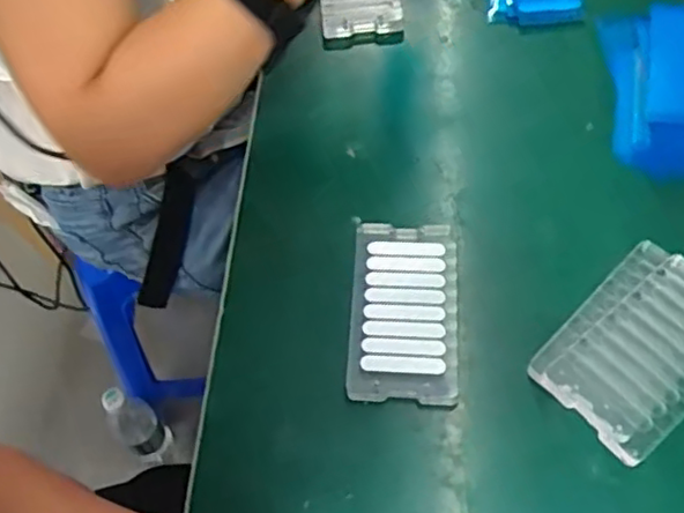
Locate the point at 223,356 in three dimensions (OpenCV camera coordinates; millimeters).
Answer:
(-76, 64, 475)

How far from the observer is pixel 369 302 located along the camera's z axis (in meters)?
0.479

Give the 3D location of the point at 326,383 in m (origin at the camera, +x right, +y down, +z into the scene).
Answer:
(-0.010, 0.078, 0.456)

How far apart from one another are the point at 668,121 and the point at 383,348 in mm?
261

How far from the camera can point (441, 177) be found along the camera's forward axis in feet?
1.782

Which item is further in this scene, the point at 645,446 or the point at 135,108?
the point at 135,108

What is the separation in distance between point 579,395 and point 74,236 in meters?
0.552

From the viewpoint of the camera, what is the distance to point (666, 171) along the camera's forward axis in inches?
21.17

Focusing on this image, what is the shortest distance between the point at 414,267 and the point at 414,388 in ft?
0.270

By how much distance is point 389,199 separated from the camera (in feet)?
1.754

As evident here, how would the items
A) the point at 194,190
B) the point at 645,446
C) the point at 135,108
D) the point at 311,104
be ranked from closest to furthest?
the point at 645,446
the point at 135,108
the point at 311,104
the point at 194,190

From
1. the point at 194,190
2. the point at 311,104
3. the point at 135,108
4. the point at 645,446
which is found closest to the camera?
the point at 645,446

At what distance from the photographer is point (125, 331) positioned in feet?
3.260

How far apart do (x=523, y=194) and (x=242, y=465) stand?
284 mm

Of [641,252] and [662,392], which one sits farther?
[641,252]

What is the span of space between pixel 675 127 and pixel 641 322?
16.0 centimetres

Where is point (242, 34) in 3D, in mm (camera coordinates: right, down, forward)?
(-59, -132, 441)

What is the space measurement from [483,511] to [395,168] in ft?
0.808

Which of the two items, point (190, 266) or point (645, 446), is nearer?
point (645, 446)

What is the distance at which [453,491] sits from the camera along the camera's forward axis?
429mm

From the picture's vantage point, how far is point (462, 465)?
0.436m

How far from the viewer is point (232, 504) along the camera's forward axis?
0.421 metres

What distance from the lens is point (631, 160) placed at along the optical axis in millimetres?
544
